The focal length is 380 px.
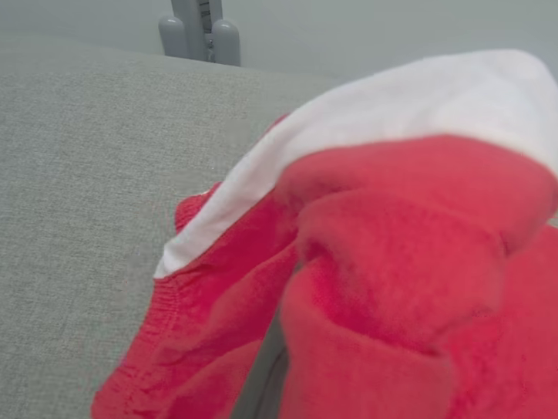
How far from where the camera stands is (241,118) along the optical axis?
0.941 ft

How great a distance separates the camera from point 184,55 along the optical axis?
0.612m

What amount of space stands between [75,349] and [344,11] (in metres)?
0.514

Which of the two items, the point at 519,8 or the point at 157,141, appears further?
the point at 519,8

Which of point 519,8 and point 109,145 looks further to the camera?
point 519,8

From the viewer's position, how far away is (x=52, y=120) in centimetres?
27.8

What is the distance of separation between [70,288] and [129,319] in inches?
1.43

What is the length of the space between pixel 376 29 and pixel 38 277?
1.687 feet

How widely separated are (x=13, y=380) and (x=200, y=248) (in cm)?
11.4

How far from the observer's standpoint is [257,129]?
0.281 meters

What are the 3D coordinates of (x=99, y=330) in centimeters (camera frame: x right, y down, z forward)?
(-8.6, 5.9, 19.5)

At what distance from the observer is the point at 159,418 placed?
0.454 ft

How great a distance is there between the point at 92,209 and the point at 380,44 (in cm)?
48.1

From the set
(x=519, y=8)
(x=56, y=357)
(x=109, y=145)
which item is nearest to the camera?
(x=56, y=357)

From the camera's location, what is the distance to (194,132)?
10.86 inches

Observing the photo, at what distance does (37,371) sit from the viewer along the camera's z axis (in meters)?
0.185

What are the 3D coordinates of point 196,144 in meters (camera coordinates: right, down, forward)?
(-0.056, -0.045, 0.268)

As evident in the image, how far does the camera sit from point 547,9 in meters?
0.463

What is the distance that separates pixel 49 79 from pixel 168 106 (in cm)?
9.9

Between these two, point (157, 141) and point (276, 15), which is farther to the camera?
point (276, 15)

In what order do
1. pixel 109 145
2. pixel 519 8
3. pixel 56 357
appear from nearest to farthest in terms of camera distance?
pixel 56 357
pixel 109 145
pixel 519 8

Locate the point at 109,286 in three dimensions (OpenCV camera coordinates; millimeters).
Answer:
(-87, 40, 207)

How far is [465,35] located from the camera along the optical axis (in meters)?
0.517
